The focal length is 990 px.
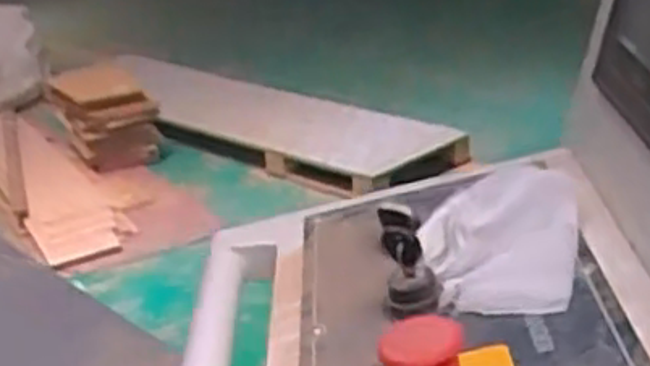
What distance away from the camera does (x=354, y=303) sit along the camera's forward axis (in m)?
0.556

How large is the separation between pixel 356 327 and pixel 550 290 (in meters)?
0.103

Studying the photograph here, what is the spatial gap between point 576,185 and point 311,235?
0.163 meters

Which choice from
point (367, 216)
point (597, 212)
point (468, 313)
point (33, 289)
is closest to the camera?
point (468, 313)

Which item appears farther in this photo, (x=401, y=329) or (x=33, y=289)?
(x=33, y=289)

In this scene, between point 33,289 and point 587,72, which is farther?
point 33,289

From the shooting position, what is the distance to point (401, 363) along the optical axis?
1.435ft

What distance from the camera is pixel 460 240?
53.1 cm

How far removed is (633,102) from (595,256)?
86 mm

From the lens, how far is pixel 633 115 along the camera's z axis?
1.769 feet

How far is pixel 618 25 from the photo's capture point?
577 millimetres

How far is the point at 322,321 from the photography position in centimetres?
55.0

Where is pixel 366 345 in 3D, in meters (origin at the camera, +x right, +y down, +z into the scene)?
(0.021, 0.083, 0.510)

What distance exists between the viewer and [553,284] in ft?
1.624

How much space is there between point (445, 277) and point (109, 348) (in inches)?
31.19

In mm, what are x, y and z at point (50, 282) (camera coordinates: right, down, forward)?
(-378, 137, 1343)

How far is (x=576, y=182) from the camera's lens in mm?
581

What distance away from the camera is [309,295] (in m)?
0.580

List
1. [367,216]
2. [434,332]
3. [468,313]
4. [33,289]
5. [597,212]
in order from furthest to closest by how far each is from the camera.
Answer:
[33,289], [367,216], [597,212], [468,313], [434,332]

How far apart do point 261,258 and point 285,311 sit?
0.344 feet

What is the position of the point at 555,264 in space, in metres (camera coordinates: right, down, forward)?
(0.115, 0.041, 0.503)

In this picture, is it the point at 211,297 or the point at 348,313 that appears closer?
the point at 348,313

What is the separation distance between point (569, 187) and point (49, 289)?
3.081 ft
